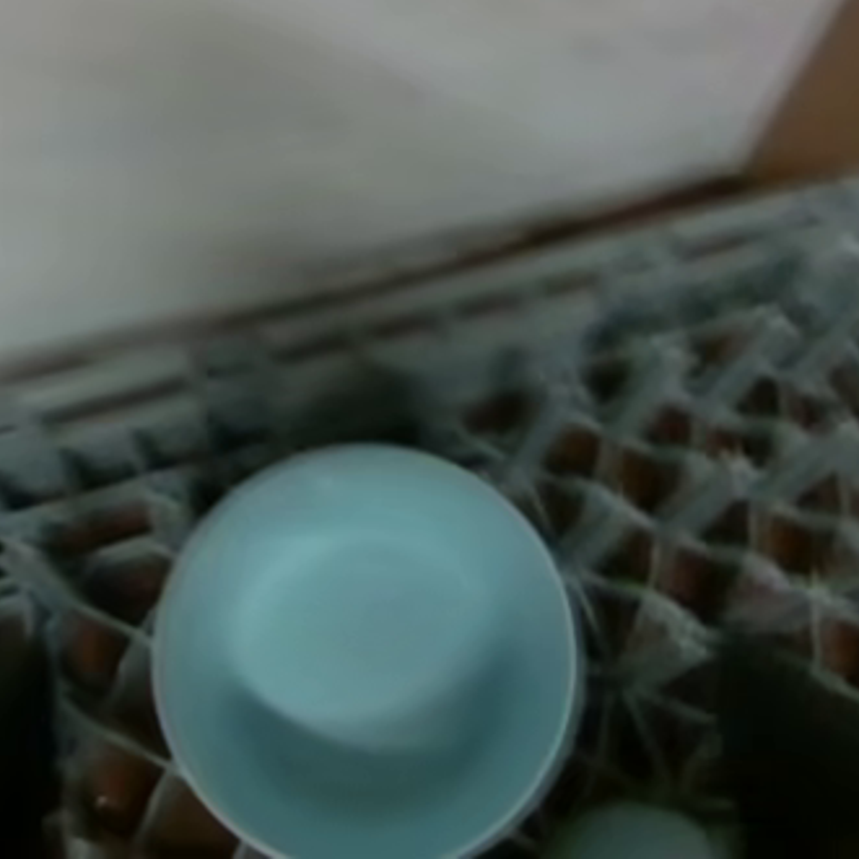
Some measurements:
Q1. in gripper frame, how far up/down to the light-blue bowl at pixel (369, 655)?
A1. 11.7 centimetres down

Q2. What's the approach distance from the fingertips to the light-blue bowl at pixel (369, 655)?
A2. about 13.7 centimetres

